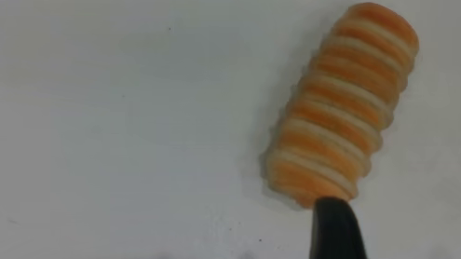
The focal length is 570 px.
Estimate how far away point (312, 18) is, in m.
0.38
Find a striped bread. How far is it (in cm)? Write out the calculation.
Location: (342, 106)
Edge pixels: (298, 202), (390, 10)
Apparent size = √((390 − 298)² + (202 − 10)²) = 213 px
Physical size ≈ 11.8 cm
Depth = focal length × physical size / apparent size = 570 × 11.8 / 213 = 31.6 cm
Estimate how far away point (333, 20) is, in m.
0.38
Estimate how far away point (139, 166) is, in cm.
33.5
